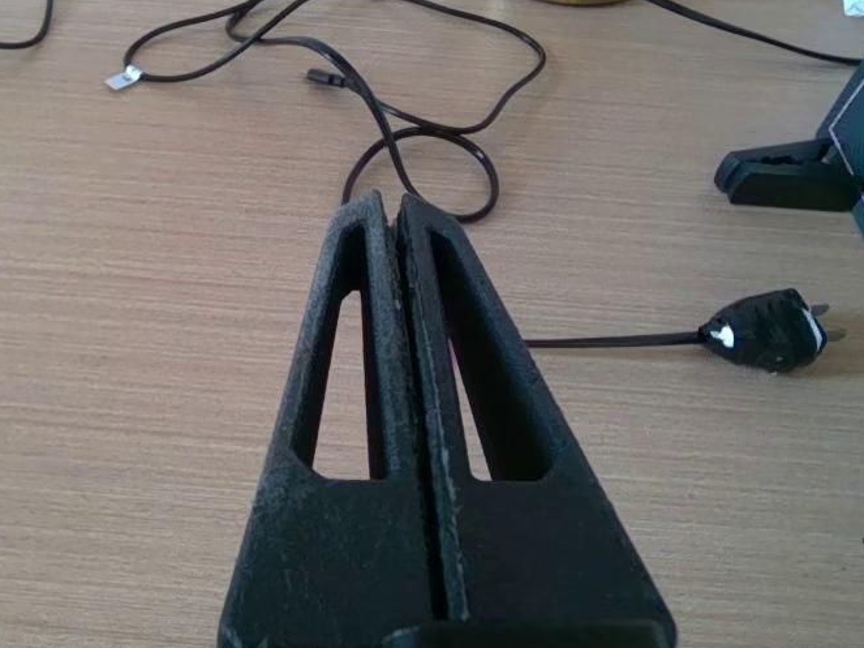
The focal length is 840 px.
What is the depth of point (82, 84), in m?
0.423
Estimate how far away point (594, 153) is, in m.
0.407
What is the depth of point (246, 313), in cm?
33.3
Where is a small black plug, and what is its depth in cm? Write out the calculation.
Location: (766, 334)
Edge pixels: (750, 297), (791, 370)
Size in pixels = sqrt((791 - 750)^2 + (370 - 297)^2) = 84 px
True size ≈ 3.1 cm
Depth = focal length * true size / size in pixels = 840 * 3.1 / 84 = 31.0 cm
